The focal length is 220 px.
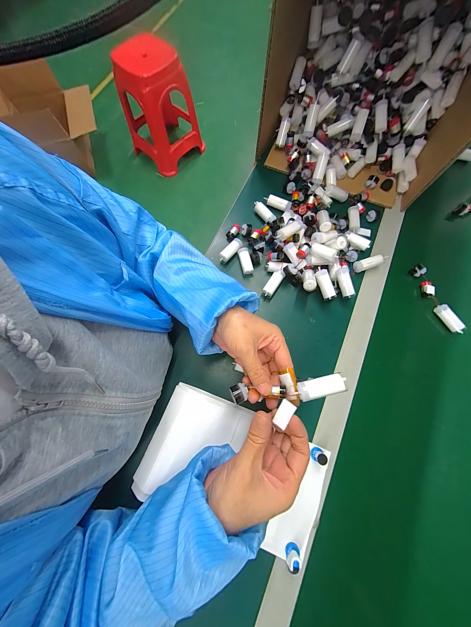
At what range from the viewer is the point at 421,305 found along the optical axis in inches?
16.69

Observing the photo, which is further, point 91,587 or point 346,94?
point 346,94

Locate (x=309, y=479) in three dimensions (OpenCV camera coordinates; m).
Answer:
(0.111, 0.250, 0.331)

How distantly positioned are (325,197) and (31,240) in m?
0.472

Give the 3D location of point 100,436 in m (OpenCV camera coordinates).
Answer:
(-0.138, 0.126, 0.224)

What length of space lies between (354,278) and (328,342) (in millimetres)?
140

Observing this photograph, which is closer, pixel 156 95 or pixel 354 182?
pixel 354 182

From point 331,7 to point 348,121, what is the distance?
0.180 metres

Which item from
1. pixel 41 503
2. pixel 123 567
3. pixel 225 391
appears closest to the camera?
pixel 41 503

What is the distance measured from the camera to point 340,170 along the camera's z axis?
463 mm

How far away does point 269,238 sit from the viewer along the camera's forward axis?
426mm

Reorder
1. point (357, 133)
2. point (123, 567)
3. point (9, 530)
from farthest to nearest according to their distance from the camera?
point (357, 133) → point (123, 567) → point (9, 530)

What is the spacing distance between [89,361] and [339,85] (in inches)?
25.77

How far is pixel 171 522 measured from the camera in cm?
21.6

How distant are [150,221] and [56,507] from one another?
1.123 ft

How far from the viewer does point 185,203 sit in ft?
4.611

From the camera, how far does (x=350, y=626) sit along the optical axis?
776 millimetres

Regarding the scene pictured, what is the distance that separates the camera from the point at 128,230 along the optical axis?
0.908ft

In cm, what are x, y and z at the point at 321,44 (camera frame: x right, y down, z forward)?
(16.6, -51.7, 42.2)

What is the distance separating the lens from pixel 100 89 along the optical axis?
143.1cm

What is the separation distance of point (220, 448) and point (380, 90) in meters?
0.677

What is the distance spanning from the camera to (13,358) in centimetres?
14.2
